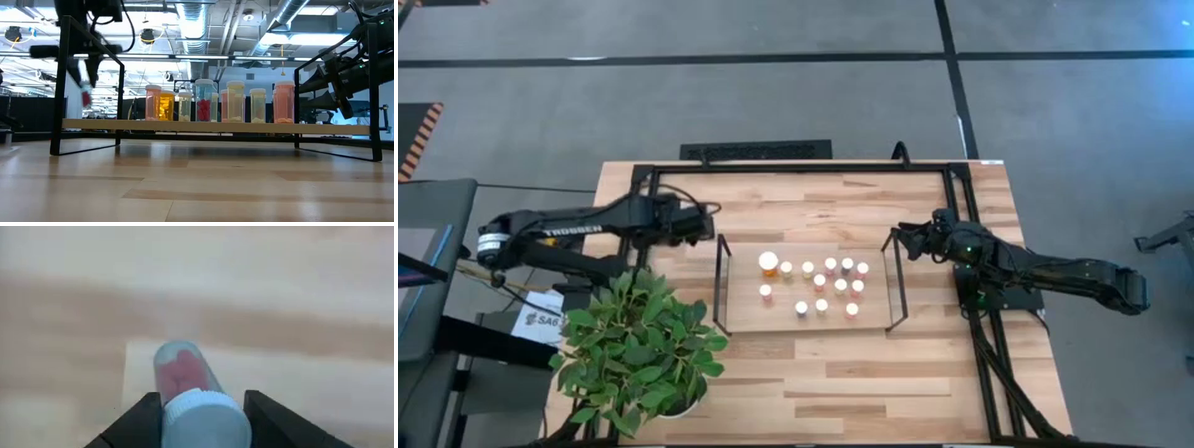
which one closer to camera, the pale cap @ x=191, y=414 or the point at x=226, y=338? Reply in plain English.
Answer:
Out of the pale cap @ x=191, y=414 and the point at x=226, y=338, closest to the camera is the pale cap @ x=191, y=414.
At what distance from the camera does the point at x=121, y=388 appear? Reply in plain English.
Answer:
The point at x=121, y=388 has a depth from the camera of 235 millimetres.
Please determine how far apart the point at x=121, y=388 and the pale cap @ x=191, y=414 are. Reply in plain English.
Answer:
The pale cap @ x=191, y=414 lies at a distance from the point at x=121, y=388 of about 153 millimetres.
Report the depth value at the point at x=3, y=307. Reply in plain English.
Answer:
From the viewpoint of this photo, the point at x=3, y=307 is 228 millimetres away.
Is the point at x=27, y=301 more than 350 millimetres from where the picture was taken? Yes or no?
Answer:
No.
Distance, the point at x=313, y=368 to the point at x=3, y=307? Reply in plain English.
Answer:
A string stretched from the point at x=313, y=368 to the point at x=3, y=307 would measure 226 millimetres.
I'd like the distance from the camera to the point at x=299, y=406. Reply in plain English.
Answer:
The distance from the camera to the point at x=299, y=406 is 254 millimetres.
